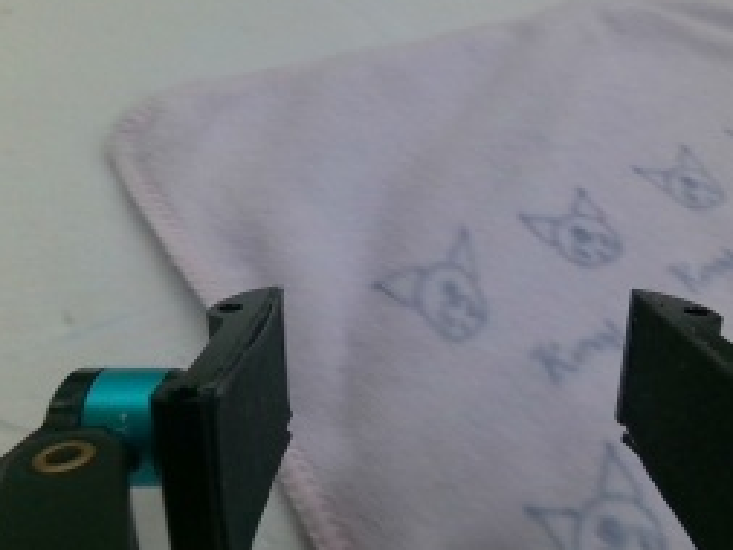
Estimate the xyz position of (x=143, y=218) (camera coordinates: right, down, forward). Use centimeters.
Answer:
(-5.3, -1.3, 15.2)

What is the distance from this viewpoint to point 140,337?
0.132 meters

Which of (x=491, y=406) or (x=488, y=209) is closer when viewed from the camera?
(x=491, y=406)

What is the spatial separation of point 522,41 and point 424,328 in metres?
0.143

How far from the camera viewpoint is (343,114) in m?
0.191

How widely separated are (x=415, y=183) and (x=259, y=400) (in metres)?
0.107

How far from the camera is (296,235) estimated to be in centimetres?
15.7

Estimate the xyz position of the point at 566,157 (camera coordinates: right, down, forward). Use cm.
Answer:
(6.3, -3.7, 19.8)

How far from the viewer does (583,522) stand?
0.123 m

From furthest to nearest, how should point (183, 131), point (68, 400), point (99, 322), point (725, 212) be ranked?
point (725, 212) > point (183, 131) > point (99, 322) > point (68, 400)

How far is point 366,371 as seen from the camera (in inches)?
5.38

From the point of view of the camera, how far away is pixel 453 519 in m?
0.119

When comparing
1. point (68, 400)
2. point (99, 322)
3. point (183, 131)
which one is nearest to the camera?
point (68, 400)

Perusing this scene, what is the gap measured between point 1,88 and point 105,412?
0.132m

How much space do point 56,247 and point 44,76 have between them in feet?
0.203

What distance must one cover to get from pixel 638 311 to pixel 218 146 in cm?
11.8

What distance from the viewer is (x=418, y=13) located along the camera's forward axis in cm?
23.6

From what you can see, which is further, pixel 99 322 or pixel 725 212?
pixel 725 212

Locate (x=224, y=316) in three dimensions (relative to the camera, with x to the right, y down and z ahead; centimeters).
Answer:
(-2.0, 0.6, 9.2)

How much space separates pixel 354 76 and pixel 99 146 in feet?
0.266

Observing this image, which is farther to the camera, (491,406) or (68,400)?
(491,406)

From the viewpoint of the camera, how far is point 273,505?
0.115m

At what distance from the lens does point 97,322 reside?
0.132m
